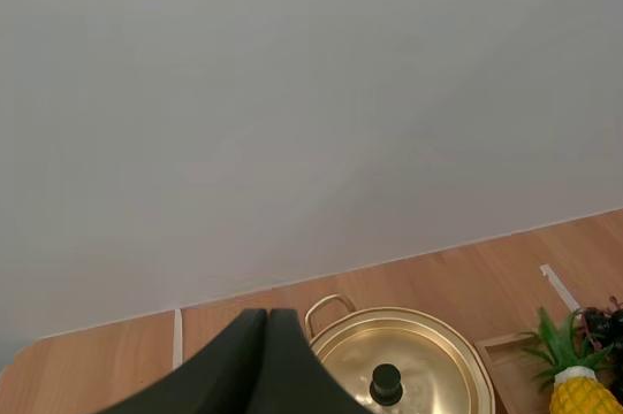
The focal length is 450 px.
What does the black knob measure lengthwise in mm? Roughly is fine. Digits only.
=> 33
